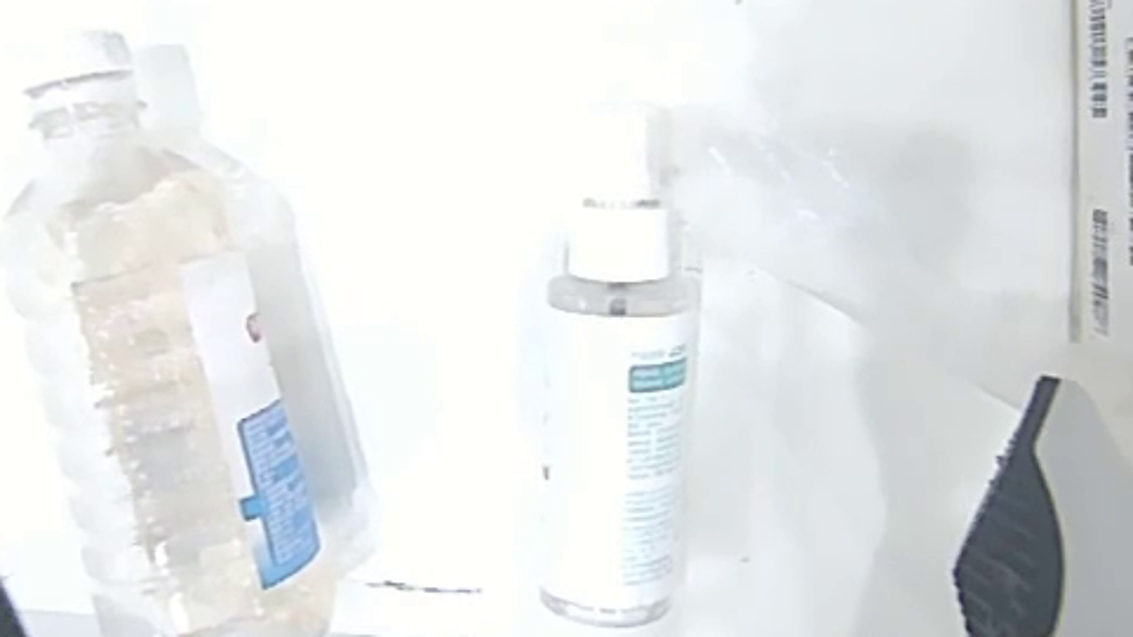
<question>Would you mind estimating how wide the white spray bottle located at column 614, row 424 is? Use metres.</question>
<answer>0.040 metres</answer>
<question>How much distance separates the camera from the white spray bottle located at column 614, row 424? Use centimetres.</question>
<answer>29.8 centimetres</answer>
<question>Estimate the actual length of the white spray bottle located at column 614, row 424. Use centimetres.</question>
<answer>13.0 centimetres</answer>
